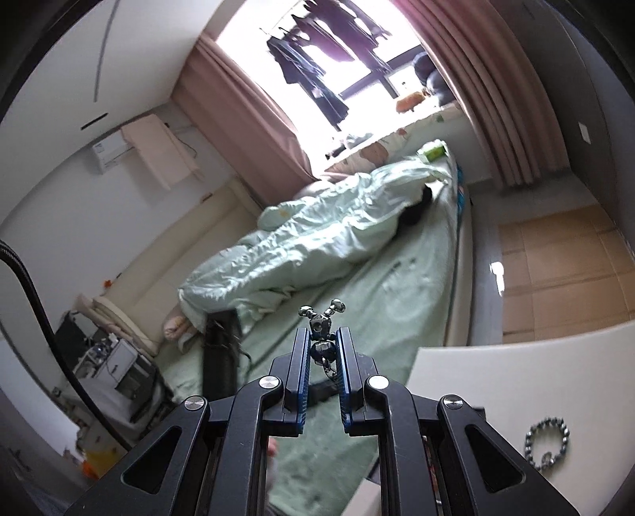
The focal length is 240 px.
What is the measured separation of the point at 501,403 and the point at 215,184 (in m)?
2.67

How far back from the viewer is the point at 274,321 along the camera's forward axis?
778 mm

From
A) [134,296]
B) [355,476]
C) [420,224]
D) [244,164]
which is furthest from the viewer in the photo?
[244,164]

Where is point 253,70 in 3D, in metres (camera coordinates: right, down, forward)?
(-0.607, -1.834, 1.579)

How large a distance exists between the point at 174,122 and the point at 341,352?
9.674ft

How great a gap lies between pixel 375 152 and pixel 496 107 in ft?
3.04

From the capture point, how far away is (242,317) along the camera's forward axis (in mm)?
861

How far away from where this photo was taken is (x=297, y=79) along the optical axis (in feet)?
5.17

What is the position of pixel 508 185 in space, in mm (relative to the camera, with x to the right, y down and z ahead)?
(1155, -541, 1110)

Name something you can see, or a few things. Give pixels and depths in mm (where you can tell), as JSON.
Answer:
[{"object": "silver robot-shaped pendant", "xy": [320, 324], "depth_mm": 125}, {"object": "dark bead bracelet", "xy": [550, 439]}]

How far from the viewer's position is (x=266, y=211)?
1618 millimetres

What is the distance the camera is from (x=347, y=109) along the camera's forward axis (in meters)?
1.83

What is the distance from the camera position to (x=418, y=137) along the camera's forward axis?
133.2cm

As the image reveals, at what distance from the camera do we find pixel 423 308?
448 millimetres

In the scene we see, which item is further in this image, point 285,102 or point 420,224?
point 285,102

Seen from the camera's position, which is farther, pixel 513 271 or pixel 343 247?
pixel 513 271

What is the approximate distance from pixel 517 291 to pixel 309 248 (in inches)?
32.16

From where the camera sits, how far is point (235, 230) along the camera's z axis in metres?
2.32
